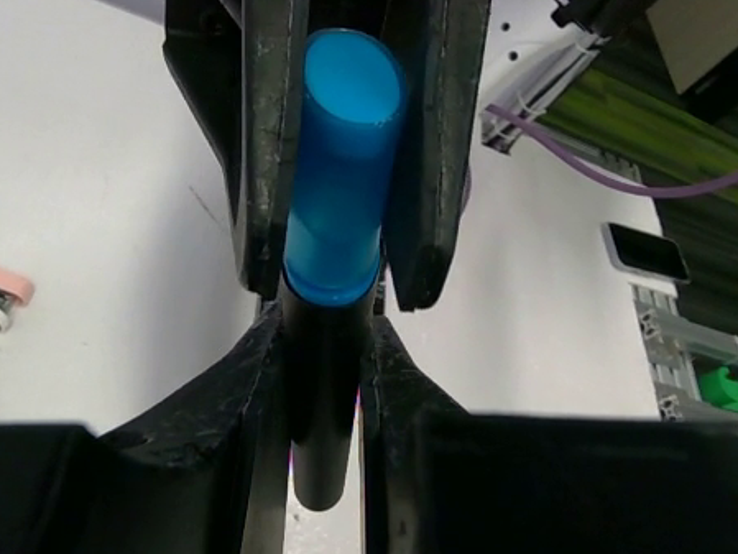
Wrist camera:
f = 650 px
I'd like the distance from the camera to the surface at 574,454. Give it in cm.
around 3.4 cm
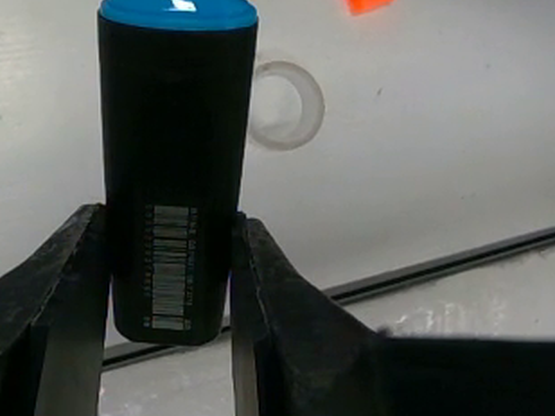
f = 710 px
I'd like the distance from the camera to the surface at 528,275. Give it in cm.
around 47.9 cm
